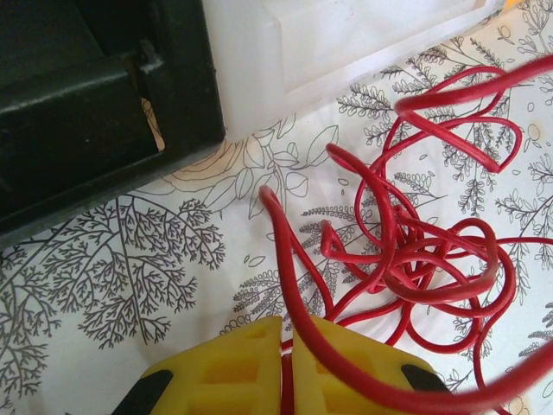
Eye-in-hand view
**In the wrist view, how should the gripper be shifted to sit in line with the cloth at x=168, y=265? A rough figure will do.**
Left by 4 centimetres, up by 1 centimetre.

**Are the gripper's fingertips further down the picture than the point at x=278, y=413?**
No.

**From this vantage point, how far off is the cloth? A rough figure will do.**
10 centimetres.

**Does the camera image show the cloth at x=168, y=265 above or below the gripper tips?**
In the camera image, the cloth at x=168, y=265 is above the gripper tips.

